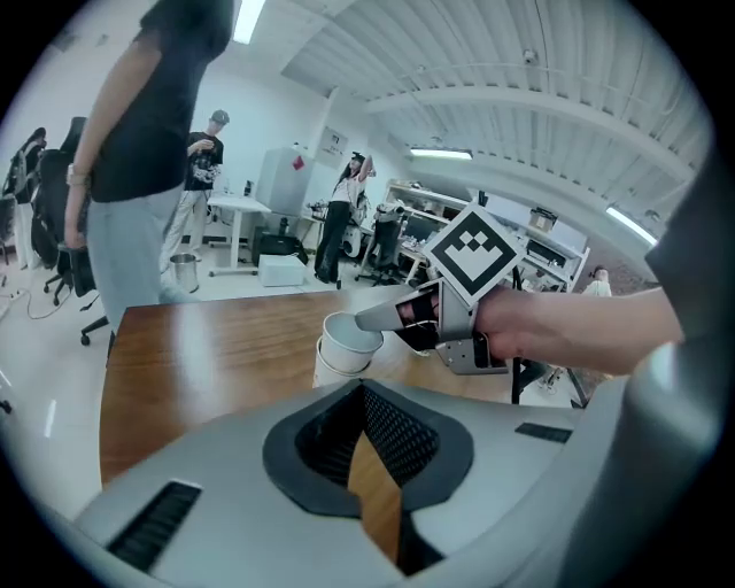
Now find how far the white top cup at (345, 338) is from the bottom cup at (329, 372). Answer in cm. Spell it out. Five centimetres.
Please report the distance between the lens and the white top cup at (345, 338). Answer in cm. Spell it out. Twenty-two centimetres.
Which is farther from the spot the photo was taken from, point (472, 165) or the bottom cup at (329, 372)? Point (472, 165).
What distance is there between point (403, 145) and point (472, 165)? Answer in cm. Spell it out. One hundred sixty centimetres.
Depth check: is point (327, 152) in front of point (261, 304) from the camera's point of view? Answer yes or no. No.
